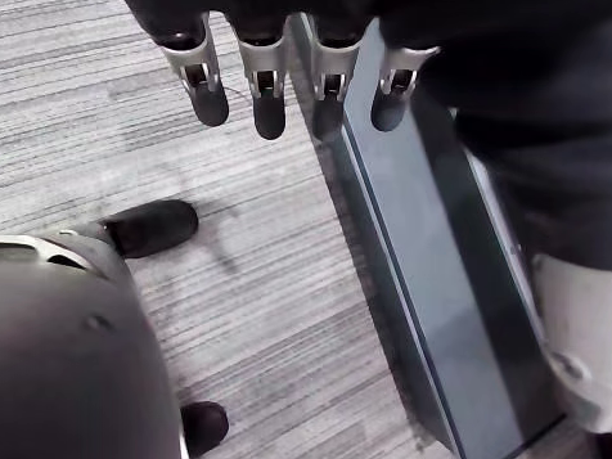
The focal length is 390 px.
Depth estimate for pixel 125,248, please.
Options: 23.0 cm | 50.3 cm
50.3 cm
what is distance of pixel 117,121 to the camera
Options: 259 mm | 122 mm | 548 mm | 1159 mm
548 mm
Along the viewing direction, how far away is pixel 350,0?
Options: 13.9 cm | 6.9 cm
6.9 cm
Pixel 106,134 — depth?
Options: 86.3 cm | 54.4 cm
54.4 cm
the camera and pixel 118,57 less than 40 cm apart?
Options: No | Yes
No
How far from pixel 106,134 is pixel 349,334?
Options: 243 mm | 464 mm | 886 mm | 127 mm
464 mm
